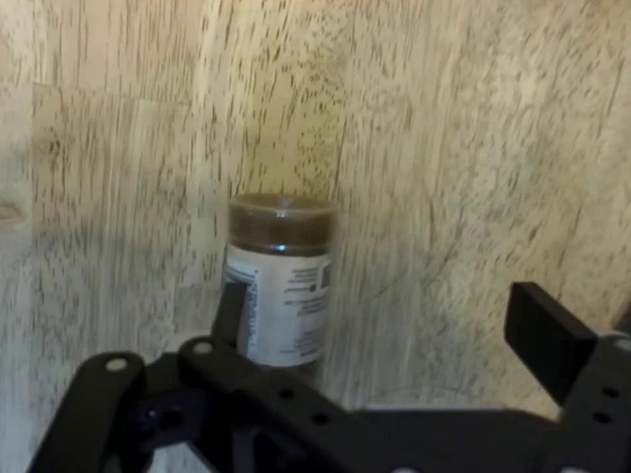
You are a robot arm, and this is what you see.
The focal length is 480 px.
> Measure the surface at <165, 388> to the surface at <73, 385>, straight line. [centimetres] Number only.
2.0
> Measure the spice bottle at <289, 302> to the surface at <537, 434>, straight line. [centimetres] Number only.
10.5
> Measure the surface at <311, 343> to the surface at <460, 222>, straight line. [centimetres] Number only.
9.7
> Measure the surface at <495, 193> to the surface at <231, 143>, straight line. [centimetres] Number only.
12.7
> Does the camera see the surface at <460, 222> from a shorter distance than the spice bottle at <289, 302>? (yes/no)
no
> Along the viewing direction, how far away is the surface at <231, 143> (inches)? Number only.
8.4
